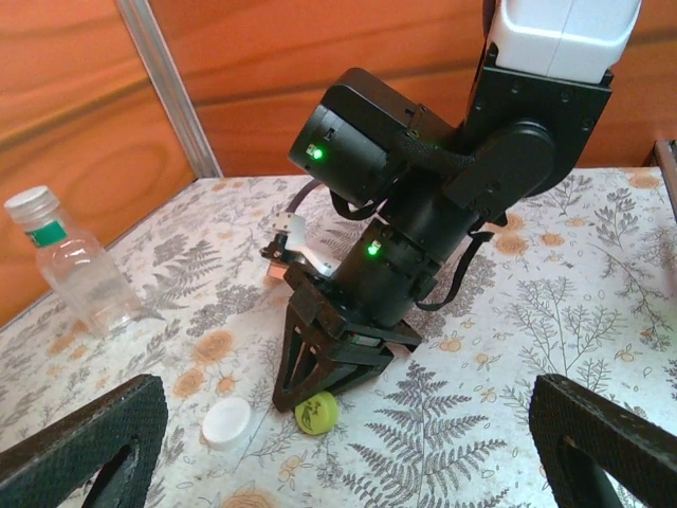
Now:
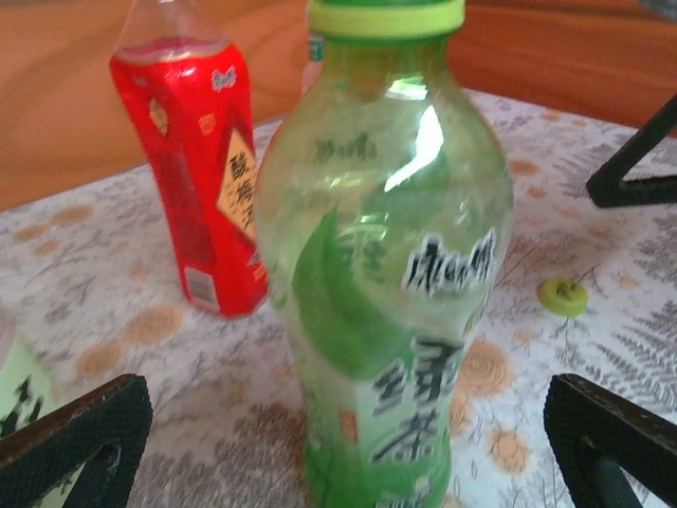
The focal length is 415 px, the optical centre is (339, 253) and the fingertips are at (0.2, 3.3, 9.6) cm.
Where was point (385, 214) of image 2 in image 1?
out of view
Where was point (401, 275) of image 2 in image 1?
out of view
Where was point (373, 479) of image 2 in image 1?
out of view
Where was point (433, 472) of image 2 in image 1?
out of view
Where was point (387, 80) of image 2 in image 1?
out of view
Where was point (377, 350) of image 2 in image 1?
out of view
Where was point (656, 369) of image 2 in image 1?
[401, 450]
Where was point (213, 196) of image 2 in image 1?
out of view
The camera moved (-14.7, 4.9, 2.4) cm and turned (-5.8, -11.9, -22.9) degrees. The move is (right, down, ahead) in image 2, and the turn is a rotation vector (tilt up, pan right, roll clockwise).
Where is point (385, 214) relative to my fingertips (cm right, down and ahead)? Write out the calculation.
In image 1: out of view, so can't triangulate
Depth: about 8.7 cm
Right of the camera = (x - centre x) * depth / focal length = (385 - 339) * 8.7 / 415 = 1.0 cm
Down from the camera = (y - centre y) * depth / focal length = (214 - 253) * 8.7 / 415 = -0.8 cm
From the fingertips = (right, down, depth) - fingertips = (1.0, -0.8, 8.7) - (0.2, 3.3, 9.6) = (0.8, -4.1, -0.9) cm
Between the fingers? no
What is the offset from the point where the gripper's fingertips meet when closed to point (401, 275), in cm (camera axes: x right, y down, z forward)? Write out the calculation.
In image 1: out of view, so can't triangulate
Depth: about 9.1 cm
Right of the camera = (x - centre x) * depth / focal length = (401 - 339) * 9.1 / 415 = 1.4 cm
Down from the camera = (y - centre y) * depth / focal length = (275 - 253) * 9.1 / 415 = 0.5 cm
From the fingertips = (right, down, depth) - fingertips = (1.4, 0.5, 9.1) - (0.2, 3.3, 9.6) = (1.2, -2.8, -0.5) cm
Between the fingers? no
